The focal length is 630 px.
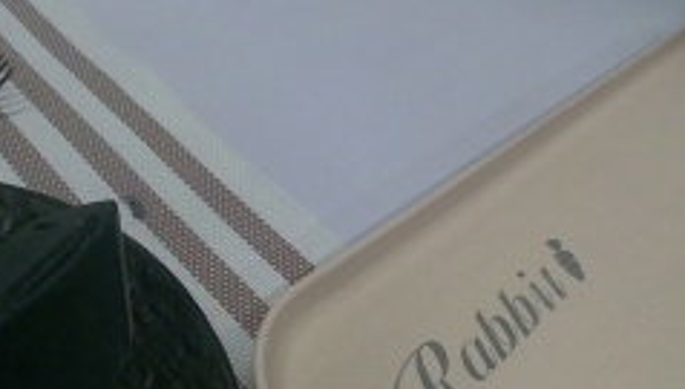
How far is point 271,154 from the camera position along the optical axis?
0.25 meters

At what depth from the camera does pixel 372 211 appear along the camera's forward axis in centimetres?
23.6

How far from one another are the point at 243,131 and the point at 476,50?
0.15 metres

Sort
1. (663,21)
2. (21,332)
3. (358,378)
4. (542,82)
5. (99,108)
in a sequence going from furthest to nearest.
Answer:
1. (663,21)
2. (542,82)
3. (99,108)
4. (358,378)
5. (21,332)

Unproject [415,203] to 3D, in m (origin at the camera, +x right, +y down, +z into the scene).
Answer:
(0.026, 0.003, 0.225)

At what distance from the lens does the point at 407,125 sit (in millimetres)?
279

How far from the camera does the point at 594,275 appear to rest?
0.23 metres

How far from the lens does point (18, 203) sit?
18.7 cm

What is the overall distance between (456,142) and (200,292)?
13.3 centimetres

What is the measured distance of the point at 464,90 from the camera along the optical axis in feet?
1.00

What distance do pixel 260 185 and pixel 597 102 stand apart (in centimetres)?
17.5

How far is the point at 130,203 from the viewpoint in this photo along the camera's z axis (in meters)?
0.22

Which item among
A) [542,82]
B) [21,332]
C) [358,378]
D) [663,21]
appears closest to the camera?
[21,332]

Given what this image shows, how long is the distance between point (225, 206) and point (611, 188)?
0.16 m

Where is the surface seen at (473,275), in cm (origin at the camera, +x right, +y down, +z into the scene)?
(4.5, 2.8, 21.6)

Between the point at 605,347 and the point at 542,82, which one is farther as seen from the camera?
the point at 542,82

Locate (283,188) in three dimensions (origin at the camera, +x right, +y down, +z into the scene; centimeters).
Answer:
(-2.2, -0.2, 23.8)

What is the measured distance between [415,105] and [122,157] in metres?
0.13

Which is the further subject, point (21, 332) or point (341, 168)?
point (341, 168)

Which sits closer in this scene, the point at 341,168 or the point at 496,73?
the point at 341,168

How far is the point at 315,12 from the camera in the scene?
343 mm

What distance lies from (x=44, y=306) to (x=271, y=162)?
0.18 m

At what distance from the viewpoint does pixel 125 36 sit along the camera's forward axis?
0.982 feet
